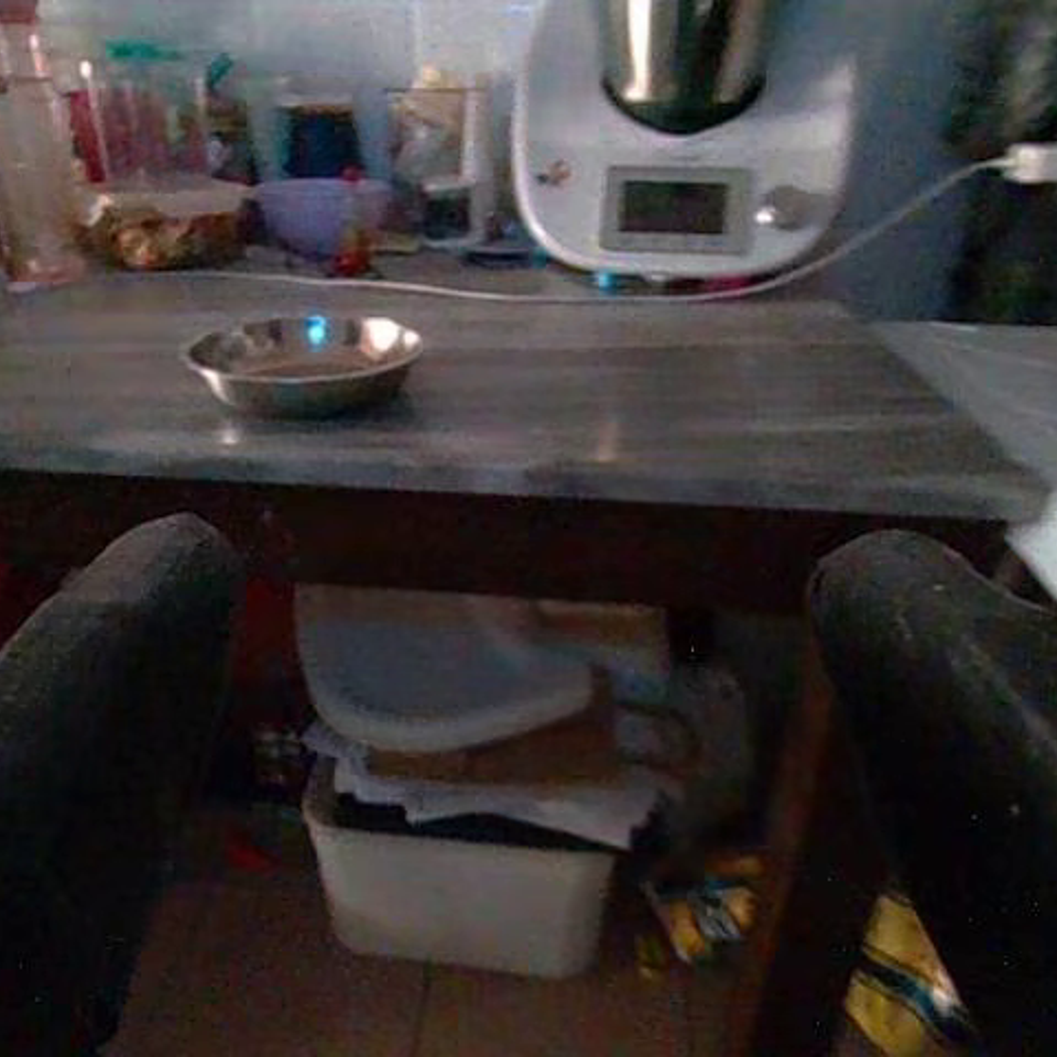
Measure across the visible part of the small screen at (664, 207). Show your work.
True span ≈ 8.4 cm
Endpoints: (622, 206), (725, 210)
Apparent span = √((725 − 622)² + (210 − 206)²) = 103 px
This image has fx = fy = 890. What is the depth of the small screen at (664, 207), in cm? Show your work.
Depth = focal length × true span / apparent span = 890 × 8.4 / 103 = 72.6 cm
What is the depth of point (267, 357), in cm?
54.0
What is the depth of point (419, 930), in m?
0.906
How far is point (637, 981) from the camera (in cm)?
93.2
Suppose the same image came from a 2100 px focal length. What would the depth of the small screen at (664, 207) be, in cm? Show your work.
Depth = focal length × true span / apparent span = 2100 × 8.4 / 103 = 171.3 cm
